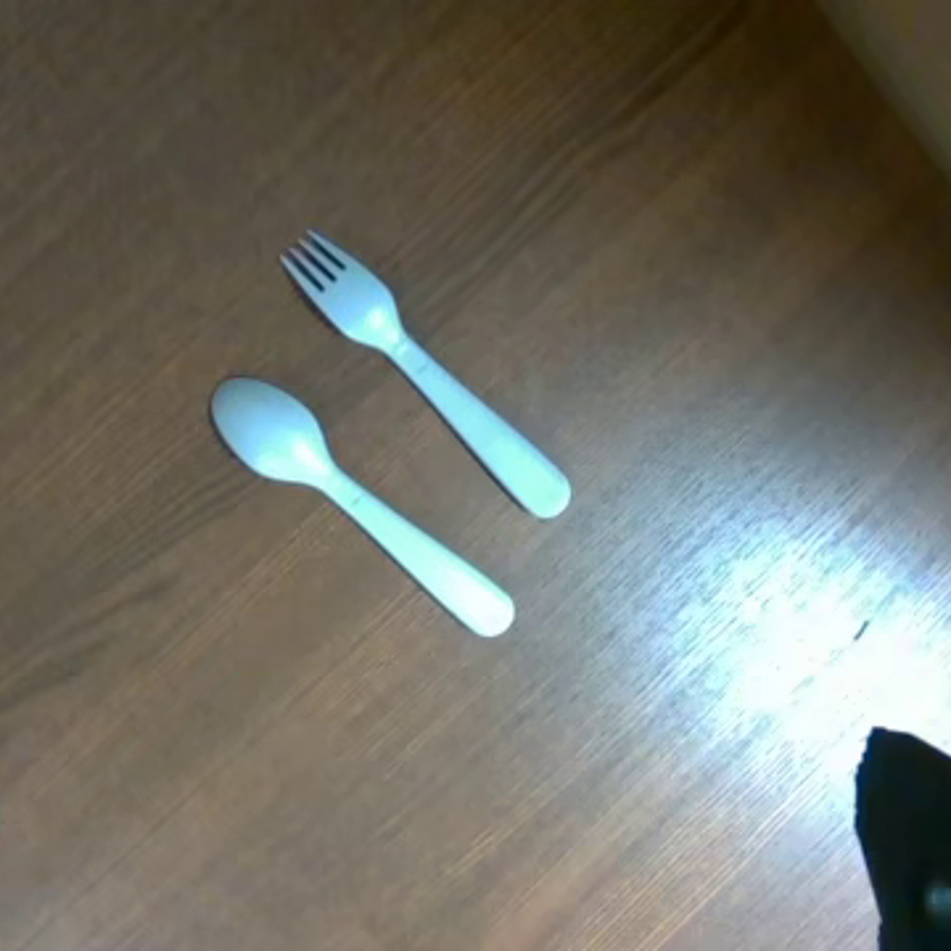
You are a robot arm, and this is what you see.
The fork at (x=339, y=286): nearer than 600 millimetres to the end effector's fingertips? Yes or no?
yes

